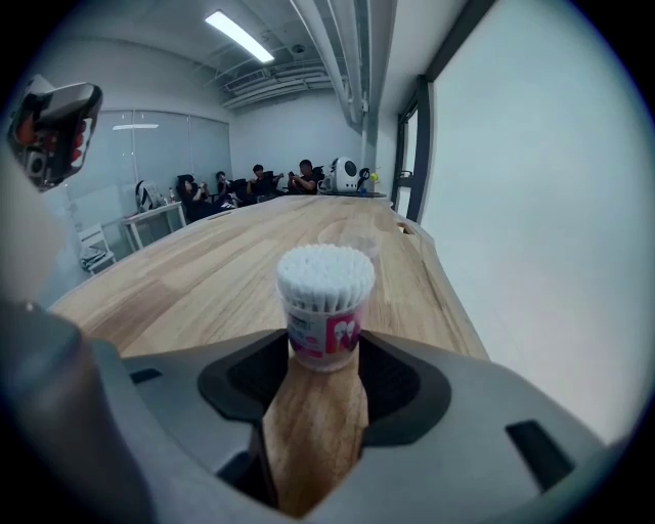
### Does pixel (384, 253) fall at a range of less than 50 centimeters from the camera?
Yes

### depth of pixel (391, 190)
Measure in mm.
2002 millimeters

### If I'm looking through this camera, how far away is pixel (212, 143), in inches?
96.3 inches

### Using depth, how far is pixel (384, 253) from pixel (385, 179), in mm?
2120 millimeters

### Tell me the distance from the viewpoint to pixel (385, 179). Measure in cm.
193.9 centimeters

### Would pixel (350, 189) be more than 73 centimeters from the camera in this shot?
Yes

